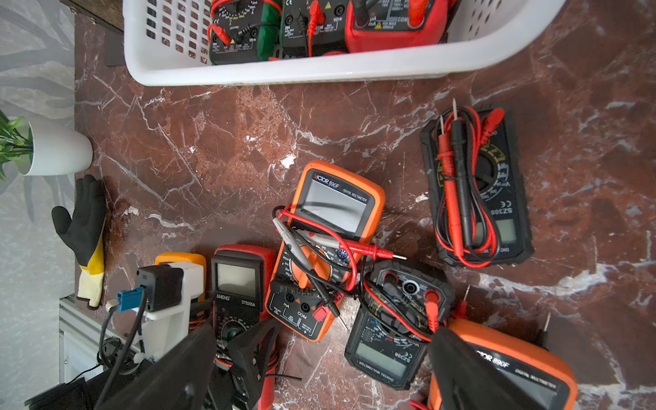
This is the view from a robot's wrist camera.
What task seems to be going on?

A gripper seems to be sorting multimeters, with some already in a basket.

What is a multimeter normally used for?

It is used to measure electrical values such as voltage, current and resistance.

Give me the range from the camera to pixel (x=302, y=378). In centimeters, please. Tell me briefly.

Pixel (x=302, y=378) sits about 29.2 cm away.

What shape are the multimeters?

Roughly rectangular

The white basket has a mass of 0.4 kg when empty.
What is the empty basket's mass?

0.4 kg

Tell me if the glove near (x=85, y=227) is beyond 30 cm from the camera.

yes

